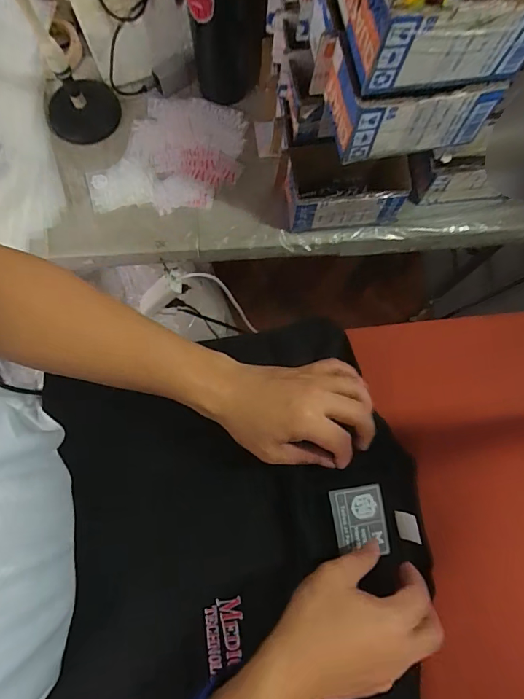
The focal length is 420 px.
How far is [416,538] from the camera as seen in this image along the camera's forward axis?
370mm

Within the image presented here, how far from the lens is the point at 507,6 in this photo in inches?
12.95

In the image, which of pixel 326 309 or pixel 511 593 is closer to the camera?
pixel 511 593

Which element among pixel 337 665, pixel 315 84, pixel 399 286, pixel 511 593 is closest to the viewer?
pixel 337 665

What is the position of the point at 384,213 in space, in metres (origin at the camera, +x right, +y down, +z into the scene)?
(0.175, -0.193, 0.603)

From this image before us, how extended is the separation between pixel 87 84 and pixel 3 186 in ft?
0.678

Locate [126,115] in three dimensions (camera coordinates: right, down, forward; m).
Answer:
(-0.217, -0.374, 0.682)

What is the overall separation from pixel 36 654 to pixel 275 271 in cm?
130.1

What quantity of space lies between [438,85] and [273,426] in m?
0.346

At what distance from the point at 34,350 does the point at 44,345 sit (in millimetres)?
10

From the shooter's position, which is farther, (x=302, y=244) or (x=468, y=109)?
(x=302, y=244)

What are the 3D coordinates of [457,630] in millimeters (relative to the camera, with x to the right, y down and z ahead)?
(188, 271, 392)

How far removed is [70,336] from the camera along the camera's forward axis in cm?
31.6

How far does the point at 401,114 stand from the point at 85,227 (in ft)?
1.476

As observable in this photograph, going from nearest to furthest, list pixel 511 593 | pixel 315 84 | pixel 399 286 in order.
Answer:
pixel 511 593 < pixel 315 84 < pixel 399 286

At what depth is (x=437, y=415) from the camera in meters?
0.448

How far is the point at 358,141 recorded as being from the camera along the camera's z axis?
1.416 ft

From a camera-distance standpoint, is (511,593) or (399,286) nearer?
(511,593)

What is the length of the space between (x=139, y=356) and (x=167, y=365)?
2.3 cm

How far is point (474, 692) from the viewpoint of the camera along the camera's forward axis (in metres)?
0.370

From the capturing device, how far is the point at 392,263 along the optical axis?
1400 millimetres

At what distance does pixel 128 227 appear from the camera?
2.040 ft

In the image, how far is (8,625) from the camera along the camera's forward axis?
0.254 metres
